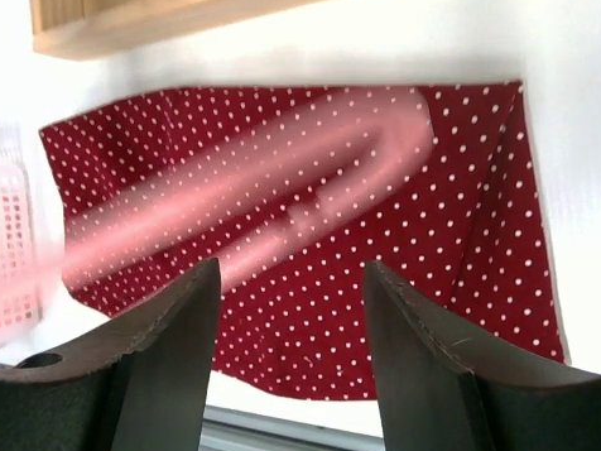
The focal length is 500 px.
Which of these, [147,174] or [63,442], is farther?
[147,174]

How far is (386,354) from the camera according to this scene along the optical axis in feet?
0.39

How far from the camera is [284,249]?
38.6cm

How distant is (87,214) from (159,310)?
0.42m

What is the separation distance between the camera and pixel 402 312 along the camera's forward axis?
0.348ft

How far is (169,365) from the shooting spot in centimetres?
9.4

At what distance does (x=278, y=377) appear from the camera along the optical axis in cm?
41.1

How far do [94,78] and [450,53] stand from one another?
35.8cm

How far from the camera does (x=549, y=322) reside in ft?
0.97

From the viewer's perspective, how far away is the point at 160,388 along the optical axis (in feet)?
0.29

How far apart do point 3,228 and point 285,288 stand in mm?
366

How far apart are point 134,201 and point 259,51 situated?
0.565 ft

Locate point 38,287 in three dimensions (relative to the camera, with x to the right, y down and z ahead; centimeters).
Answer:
(-30.8, 7.2, 59.8)

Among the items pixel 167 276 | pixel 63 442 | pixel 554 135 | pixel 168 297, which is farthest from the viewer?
pixel 167 276

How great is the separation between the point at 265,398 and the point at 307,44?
290 millimetres

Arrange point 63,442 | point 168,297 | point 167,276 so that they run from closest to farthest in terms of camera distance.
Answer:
point 63,442, point 168,297, point 167,276

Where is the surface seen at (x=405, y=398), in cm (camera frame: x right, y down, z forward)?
(2.1, 3.4, 10.1)

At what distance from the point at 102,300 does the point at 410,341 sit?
1.531 feet

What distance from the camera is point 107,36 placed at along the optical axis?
16.77 inches

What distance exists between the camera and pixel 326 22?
368 millimetres

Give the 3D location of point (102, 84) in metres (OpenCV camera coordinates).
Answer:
(-0.197, -0.143, 0.506)

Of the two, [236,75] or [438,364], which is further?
[236,75]
